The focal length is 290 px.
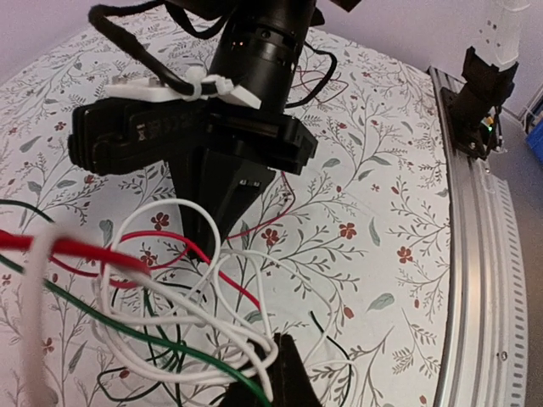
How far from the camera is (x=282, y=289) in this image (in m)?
0.22

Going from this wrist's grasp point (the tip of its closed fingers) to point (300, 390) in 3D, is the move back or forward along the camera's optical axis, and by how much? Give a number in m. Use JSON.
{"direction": "back", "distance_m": 0.034}

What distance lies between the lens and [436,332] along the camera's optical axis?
0.21 m

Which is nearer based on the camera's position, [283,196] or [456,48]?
[283,196]

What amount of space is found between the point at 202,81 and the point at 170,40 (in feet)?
1.36

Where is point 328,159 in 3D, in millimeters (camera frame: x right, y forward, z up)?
(66, 312, 44)

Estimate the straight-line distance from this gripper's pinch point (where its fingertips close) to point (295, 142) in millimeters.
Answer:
104

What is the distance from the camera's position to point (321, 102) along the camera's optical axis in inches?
14.82

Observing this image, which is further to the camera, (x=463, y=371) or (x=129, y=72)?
(x=129, y=72)

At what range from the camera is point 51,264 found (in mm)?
194

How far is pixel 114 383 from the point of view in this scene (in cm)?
15.5

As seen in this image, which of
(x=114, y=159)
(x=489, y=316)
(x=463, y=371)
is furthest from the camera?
(x=489, y=316)

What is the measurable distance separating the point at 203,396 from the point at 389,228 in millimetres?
224

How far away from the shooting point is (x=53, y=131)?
27.6 centimetres

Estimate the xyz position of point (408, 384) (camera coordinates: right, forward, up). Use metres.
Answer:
(0.113, 0.183, -0.150)

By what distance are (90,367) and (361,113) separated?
1.373 feet

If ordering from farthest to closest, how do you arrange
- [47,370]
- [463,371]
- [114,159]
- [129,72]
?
[129,72] > [463,371] > [47,370] > [114,159]

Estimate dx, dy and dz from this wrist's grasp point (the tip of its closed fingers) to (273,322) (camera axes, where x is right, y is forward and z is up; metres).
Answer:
(0.003, 0.110, -0.040)

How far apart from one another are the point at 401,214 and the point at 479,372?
18.6cm

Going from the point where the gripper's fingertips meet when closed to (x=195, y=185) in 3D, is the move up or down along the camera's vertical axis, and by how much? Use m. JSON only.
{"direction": "up", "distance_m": 0.061}

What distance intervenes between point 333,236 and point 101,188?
0.733 ft

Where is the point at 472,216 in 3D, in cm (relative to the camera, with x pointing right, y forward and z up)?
(25.3, 29.9, -2.1)

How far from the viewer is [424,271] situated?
0.25 m

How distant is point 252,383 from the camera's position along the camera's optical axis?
63 millimetres

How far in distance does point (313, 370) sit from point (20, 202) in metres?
0.31

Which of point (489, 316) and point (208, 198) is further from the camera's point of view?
point (489, 316)

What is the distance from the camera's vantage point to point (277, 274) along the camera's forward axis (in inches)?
8.94
